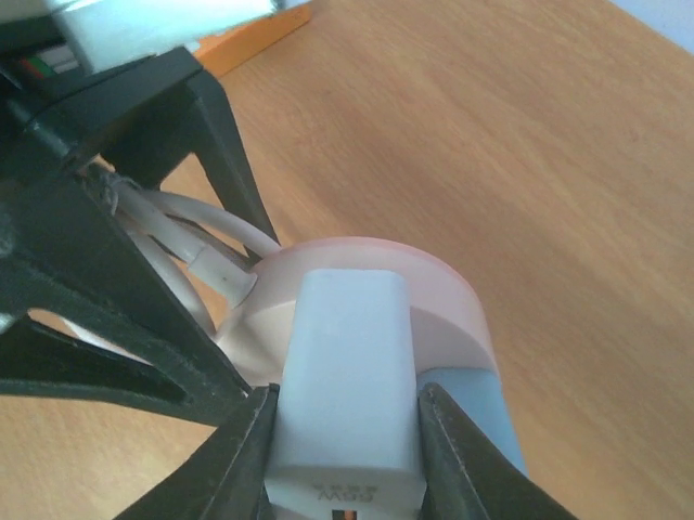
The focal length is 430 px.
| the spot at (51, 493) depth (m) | 0.273 |
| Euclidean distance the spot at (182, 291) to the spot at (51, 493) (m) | 0.254 |
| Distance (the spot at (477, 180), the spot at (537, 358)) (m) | 0.143 |
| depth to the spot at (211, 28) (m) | 0.062 |
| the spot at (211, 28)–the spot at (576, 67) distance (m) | 0.415 |
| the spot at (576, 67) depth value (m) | 0.380 |
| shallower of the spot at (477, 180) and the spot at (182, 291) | spot at (182, 291) |
